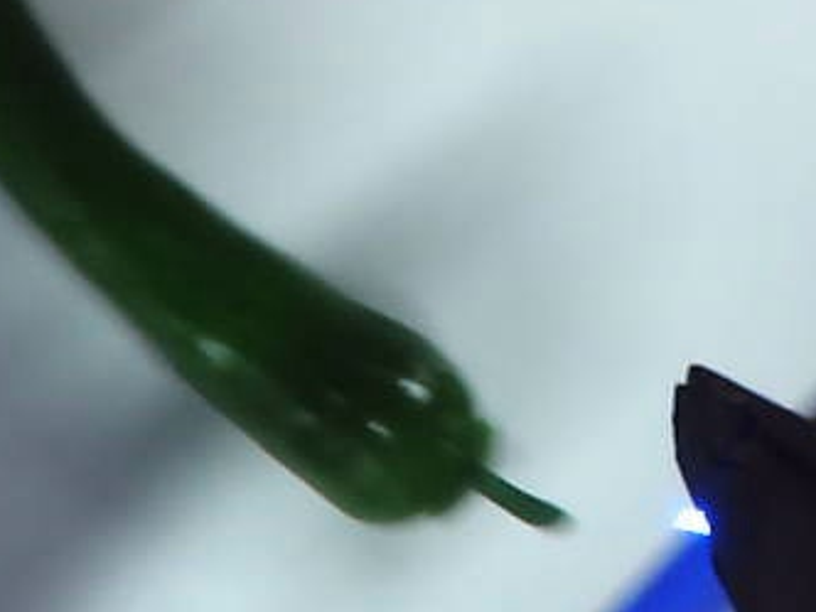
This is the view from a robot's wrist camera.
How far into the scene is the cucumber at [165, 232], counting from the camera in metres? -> About 0.190 m from the camera.
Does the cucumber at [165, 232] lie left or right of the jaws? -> I'd say left.
